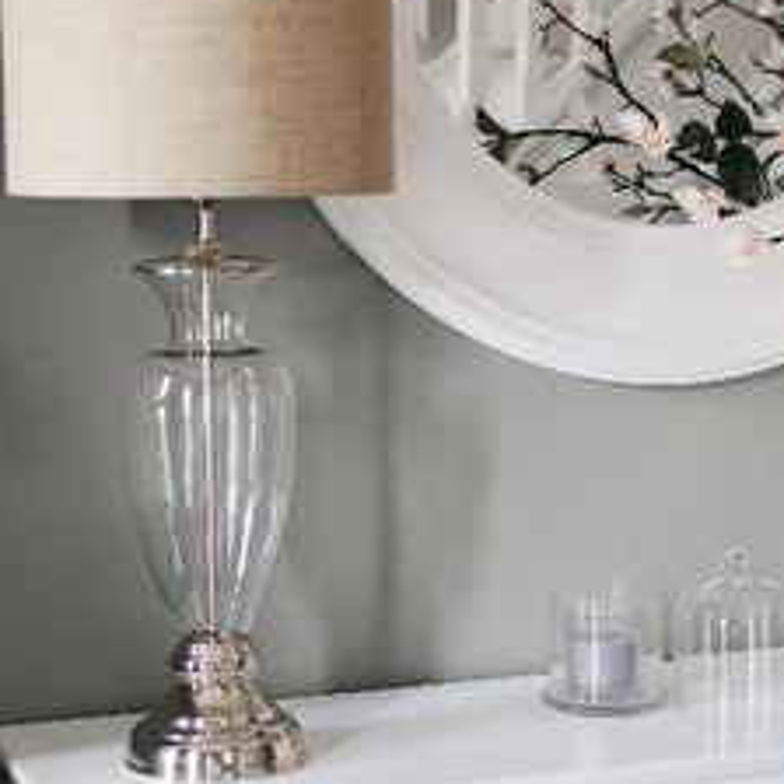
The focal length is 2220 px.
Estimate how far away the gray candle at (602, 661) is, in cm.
220.7
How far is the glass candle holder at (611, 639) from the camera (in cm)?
222.3
